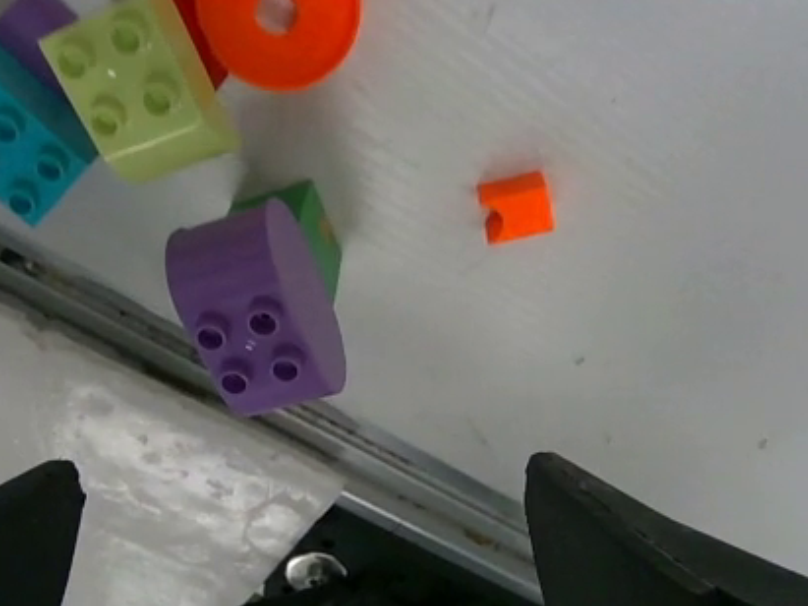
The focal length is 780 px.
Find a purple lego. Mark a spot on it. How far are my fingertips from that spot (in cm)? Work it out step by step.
Where the fingertips would meet: at (301, 472), depth ≈ 14.9 cm
Purple lego: at (252, 302), depth ≈ 21.1 cm
Forward = object depth - fingertip depth = 21.1 - 14.9 = 6.2 cm
Right of the fingertips ≈ -1.5 cm
Down from the fingertips ≈ -3.8 cm
Straight-line distance = √(forward² + right² + down²) = √(6.2² + (-1.5)² + (-3.8)²) = 7.4 cm
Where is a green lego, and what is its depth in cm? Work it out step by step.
Pixel: (130, 69)
Edges: (101, 12), (176, 168)
Span in the image = √((176 - 101)² + (168 - 12)²) = 173 px
Physical span ≈ 4.5 cm
Distance from the camera = focal length · physical span / span in the image = 780 · 4.5 / 173 = 20.3 cm
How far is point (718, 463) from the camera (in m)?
0.328
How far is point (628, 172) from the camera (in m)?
0.259
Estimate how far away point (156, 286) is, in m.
0.302
